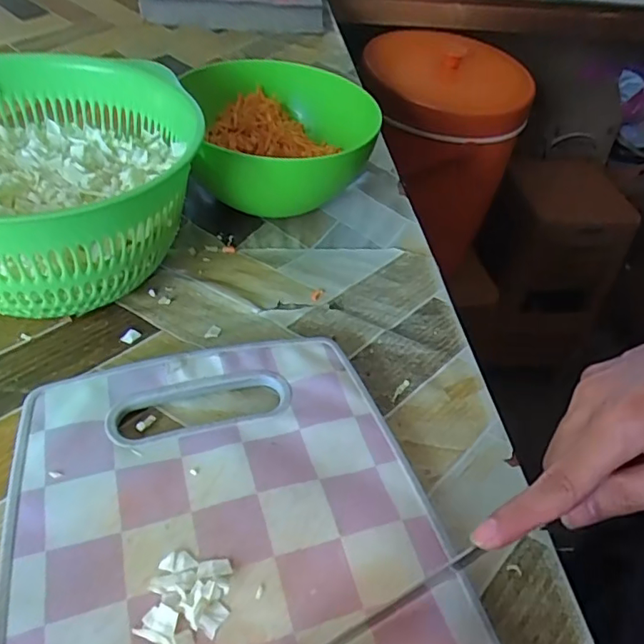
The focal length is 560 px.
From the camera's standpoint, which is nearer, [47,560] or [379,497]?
[47,560]

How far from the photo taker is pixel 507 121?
108.7 centimetres

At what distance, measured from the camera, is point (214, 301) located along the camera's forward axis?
43.5cm

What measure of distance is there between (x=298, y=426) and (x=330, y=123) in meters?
0.33

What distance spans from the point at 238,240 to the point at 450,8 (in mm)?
1026

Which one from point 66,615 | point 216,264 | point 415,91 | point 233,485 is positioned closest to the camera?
point 66,615

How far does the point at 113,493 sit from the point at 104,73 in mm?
319

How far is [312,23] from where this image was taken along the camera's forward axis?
0.86 meters

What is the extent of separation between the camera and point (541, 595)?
0.30 m

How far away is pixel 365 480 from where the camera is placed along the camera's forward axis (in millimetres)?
325

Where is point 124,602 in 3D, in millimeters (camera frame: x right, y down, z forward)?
(-93, 132, 263)

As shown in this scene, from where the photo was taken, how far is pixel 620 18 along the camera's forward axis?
141.5cm

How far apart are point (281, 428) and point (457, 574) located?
0.13 m

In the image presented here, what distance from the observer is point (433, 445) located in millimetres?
364

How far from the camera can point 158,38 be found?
808 mm

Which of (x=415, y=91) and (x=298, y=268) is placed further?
(x=415, y=91)

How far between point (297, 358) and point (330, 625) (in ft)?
0.54

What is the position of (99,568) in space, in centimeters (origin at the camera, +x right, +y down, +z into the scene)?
(-10.9, 12.1, 27.5)

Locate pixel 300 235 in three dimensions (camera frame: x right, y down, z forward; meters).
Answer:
(-0.019, -0.078, 0.505)

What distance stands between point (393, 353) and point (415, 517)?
0.14 metres

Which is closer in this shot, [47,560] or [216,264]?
[47,560]

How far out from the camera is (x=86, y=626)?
256 mm

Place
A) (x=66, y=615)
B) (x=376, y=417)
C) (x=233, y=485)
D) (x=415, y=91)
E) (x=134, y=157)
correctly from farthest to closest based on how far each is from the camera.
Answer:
1. (x=415, y=91)
2. (x=134, y=157)
3. (x=376, y=417)
4. (x=233, y=485)
5. (x=66, y=615)
